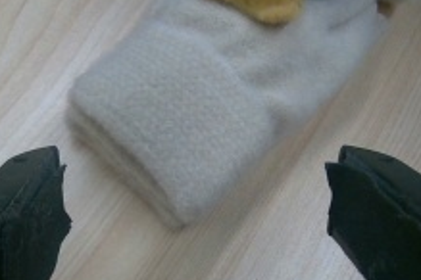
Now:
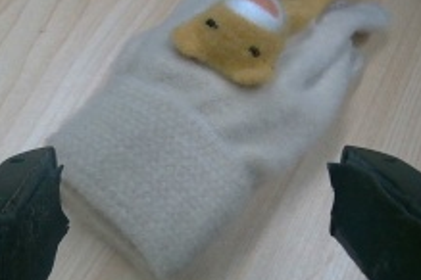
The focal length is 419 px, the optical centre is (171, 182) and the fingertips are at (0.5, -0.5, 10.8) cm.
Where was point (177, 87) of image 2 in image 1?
[202, 30]
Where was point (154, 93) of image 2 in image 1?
[180, 36]
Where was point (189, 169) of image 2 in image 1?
[211, 109]
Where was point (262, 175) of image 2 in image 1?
[283, 120]
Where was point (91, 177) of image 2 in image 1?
[116, 113]
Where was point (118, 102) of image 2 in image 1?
[144, 44]
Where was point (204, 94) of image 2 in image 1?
[229, 37]
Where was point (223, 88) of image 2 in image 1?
[247, 30]
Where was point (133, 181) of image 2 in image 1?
[157, 117]
